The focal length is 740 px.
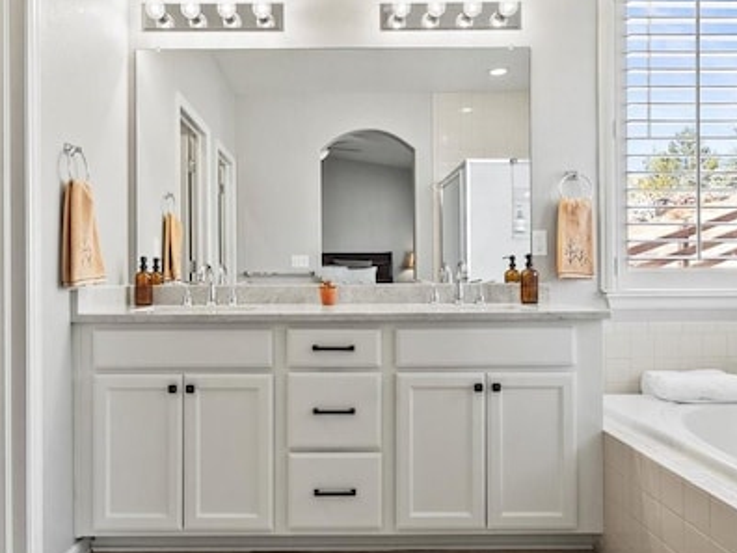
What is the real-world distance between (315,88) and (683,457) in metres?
2.03

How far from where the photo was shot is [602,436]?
2.67 metres

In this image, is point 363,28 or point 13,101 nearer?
point 13,101

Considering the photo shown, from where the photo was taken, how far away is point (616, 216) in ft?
11.0

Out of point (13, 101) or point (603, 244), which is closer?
point (13, 101)

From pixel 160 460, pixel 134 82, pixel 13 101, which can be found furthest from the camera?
pixel 134 82

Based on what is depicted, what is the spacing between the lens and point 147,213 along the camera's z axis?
3.19 metres

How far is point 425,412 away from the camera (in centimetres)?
264

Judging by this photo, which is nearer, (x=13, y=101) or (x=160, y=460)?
(x=13, y=101)

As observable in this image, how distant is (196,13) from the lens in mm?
3186

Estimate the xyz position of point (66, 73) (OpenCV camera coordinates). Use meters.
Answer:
(-1.02, -0.69, 2.43)

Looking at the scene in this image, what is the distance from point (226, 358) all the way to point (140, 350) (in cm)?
30

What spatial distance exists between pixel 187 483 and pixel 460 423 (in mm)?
979

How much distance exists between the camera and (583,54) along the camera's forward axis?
3.31 meters

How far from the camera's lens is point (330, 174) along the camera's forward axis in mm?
3234

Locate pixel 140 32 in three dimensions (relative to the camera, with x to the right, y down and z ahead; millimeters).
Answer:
(-1011, -1081, 3200)

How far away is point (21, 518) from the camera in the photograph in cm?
215

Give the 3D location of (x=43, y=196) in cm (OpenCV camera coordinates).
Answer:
(-101, -25, 225)

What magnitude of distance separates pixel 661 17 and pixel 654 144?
1.84 feet

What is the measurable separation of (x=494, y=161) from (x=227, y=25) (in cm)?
132

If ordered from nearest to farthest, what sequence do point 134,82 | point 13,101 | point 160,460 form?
point 13,101, point 160,460, point 134,82

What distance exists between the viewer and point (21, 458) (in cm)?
215

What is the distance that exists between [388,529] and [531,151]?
1.71 m
